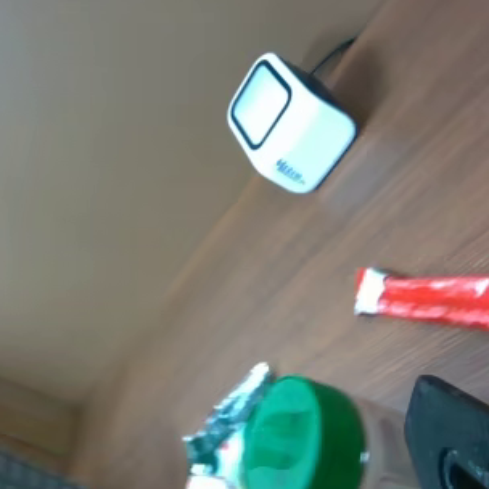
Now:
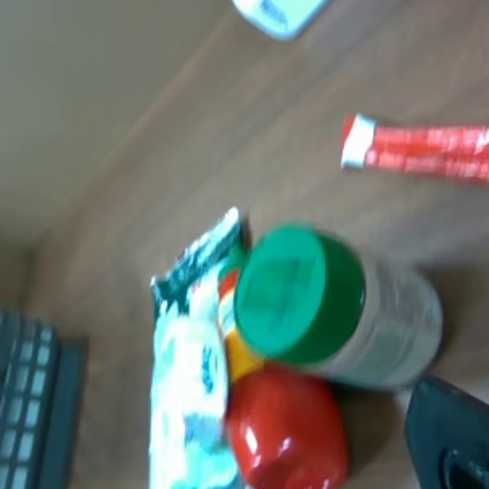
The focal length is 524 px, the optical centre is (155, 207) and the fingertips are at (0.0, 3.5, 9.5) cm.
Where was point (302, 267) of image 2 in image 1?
[300, 422]
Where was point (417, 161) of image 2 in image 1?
[424, 311]
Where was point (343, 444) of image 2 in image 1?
out of view
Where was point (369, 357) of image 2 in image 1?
out of view
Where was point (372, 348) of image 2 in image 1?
out of view
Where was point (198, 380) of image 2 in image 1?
out of view
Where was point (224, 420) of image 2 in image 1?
out of view
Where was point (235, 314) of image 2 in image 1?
[244, 472]
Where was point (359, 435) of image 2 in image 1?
out of view
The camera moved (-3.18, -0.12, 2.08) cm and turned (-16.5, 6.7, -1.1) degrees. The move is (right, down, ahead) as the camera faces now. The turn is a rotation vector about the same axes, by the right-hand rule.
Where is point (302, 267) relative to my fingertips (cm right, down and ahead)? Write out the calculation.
Same point in image 1: (300, 422)
Lens distortion: small
With the camera's turn undone = (300, 422) rotated by (16.5, -6.7, 1.1) degrees = (225, 259)
Disparity in x = 225 - 302 = -77 px
Pixels from centre = 225 - 155 = 70 px
Depth = (focal length * move right - pixels from centre * move ahead) / disparity = (524 * (-3.18) - 70 * 2.08) / (-77) = (-1666.32 - 145.6) / (-77) = -1811.92 / (-77) = 23.5 cm
Right of the camera = (x - centre x) * depth / focal length = (302 - 155) * 23.5 / 524 = 6.6 cm
Down from the camera = (y - centre y) * depth / focal length = (267 - 207) * 23.5 / 524 = 2.7 cm
Offset = (right, down, depth) - fingertips = (6.6, 2.7, 23.5) - (0.0, 3.5, 9.5) = (6.6, -0.8, 14.0) cm
Would the fingertips close on that exact spot? no
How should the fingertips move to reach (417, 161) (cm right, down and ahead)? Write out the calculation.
Same point in image 1: (424, 311)
Lens distortion: small
With the camera's turn undone = (424, 311) rotated by (16.5, -6.7, 1.1) degrees = (346, 161)
Disparity in x = 346 - 417 = -71 px
Pixels from centre = 346 - 155 = 191 px
Depth = (focal length * move right - pixels from centre * move ahead) / disparity = (524 * (-3.18) - 191 * 2.08) / (-71) = (-1666.32 - 397.28) / (-71) = -2063.6 / (-71) = 29.1 cm
Right of the camera = (x - centre x) * depth / focal length = (417 - 155) * 29.1 / 524 = 14.6 cm
Down from the camera = (y - centre y) * depth / focal length = (161 - 207) * 29.1 / 524 = -2.6 cm
Offset = (right, down, depth) - fingertips = (14.6, -2.6, 29.1) - (0.0, 3.5, 9.5) = (14.6, -6.1, 19.6) cm
Would the fingertips close on that exact spot? no
